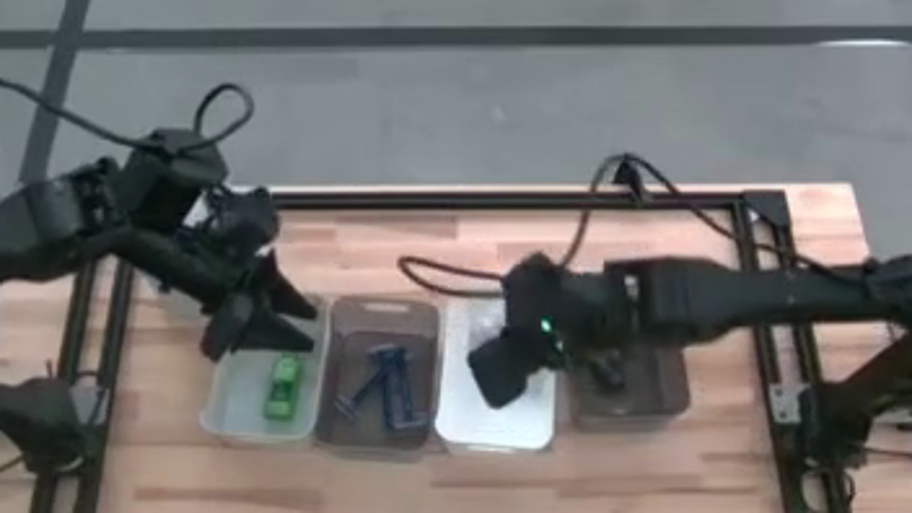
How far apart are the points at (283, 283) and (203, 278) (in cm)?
9.5
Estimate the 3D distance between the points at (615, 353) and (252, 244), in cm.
34.1
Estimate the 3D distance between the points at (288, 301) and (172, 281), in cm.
12.2
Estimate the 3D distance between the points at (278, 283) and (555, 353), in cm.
28.0
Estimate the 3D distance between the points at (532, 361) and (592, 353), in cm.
8.1
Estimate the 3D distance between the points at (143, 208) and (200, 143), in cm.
7.2
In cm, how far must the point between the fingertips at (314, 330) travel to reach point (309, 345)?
3.3
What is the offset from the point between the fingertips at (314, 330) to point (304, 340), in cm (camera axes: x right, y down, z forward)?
-0.5, 0.9, -3.5
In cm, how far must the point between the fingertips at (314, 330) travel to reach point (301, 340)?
3.8
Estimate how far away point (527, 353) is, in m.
0.828
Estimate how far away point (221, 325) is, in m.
0.679
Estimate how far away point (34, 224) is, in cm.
65.5
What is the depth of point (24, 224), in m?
0.657
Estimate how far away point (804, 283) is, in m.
0.673
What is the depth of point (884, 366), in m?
0.796
